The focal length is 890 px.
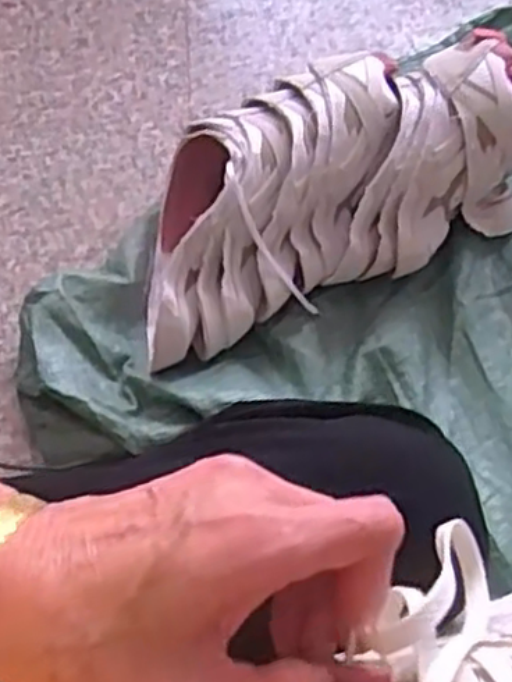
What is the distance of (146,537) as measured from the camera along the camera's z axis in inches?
10.76

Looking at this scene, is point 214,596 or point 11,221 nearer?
point 214,596

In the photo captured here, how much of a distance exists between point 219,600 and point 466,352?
2.064ft

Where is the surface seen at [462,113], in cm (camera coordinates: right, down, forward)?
(19.5, -21.5, 82.5)

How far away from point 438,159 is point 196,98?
36.0cm

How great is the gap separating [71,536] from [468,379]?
2.045 feet

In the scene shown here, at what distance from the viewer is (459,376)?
33.38 inches

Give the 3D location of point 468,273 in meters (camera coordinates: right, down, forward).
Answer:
(0.216, -0.069, 0.899)

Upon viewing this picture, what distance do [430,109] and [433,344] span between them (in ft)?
0.736

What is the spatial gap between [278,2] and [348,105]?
1.285ft

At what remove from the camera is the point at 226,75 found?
108.4 centimetres

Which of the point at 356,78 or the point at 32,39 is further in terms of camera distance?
the point at 32,39

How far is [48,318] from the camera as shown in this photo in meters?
0.807

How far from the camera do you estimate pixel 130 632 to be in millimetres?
264

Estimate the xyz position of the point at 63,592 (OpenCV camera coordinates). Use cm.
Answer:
(-5.6, 7.2, 26.8)

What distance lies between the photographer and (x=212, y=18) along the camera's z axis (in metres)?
1.137

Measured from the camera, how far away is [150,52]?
3.619 feet

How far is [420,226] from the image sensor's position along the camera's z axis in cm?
85.7

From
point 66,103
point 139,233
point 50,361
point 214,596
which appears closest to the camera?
point 214,596

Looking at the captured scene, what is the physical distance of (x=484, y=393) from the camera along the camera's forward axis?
84.5 centimetres

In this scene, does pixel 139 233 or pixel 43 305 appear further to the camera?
pixel 139 233

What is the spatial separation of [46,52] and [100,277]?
1.383 ft

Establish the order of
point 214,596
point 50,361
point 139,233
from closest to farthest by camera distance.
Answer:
point 214,596 < point 50,361 < point 139,233
